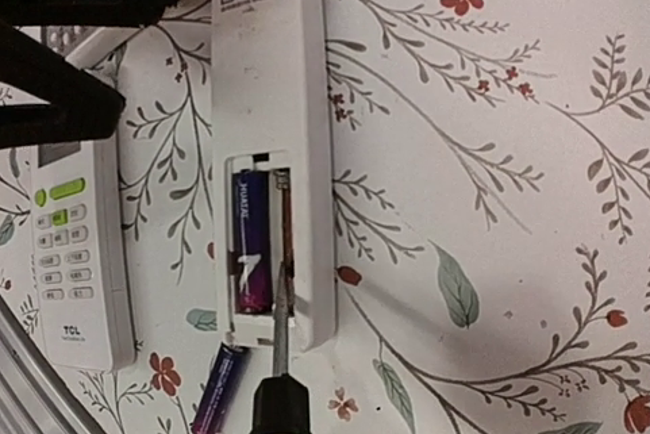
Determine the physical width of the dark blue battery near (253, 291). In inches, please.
About 0.4 inches.
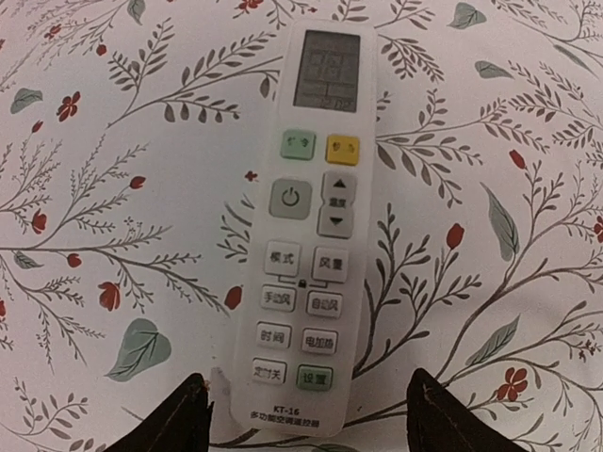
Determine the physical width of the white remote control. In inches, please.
About 1.4 inches.
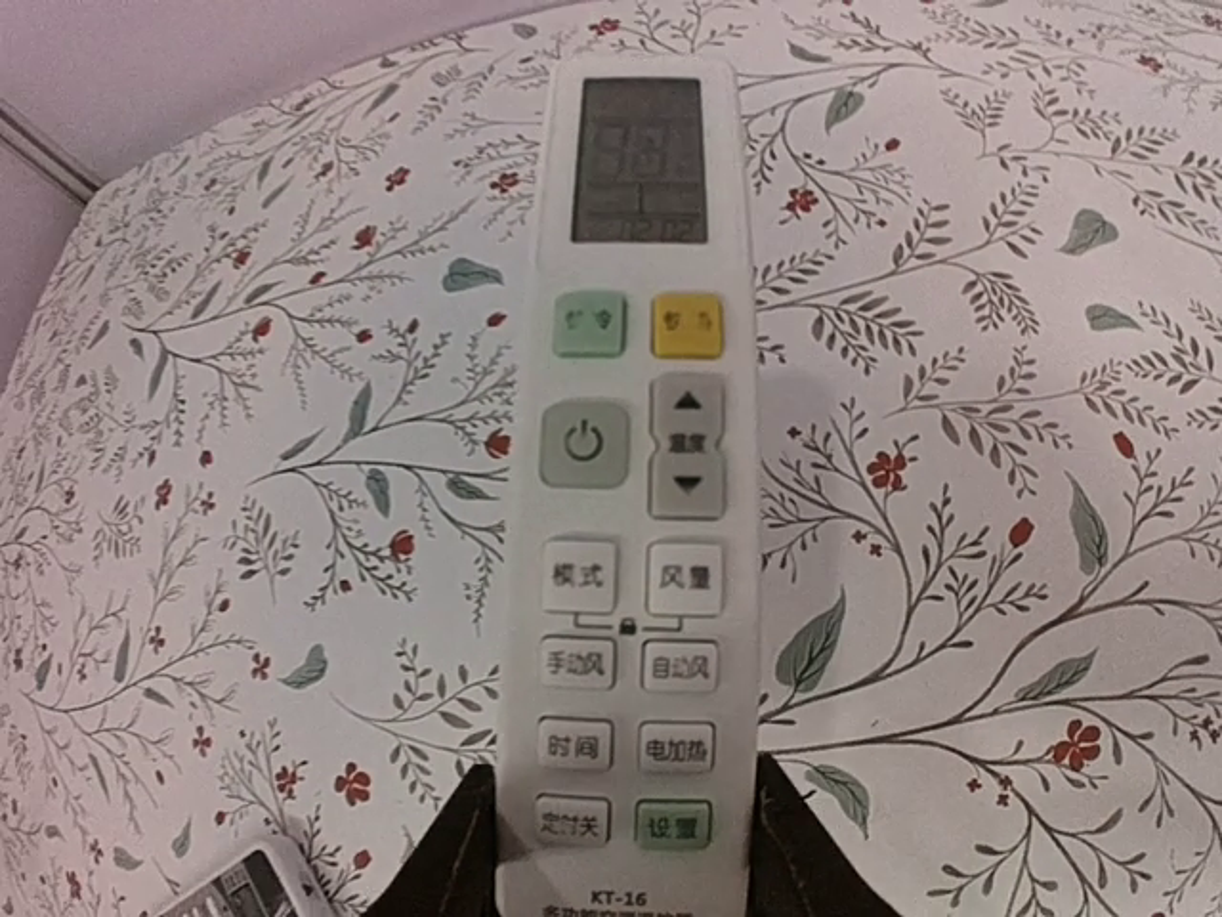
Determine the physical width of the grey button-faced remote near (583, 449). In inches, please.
About 0.5 inches.
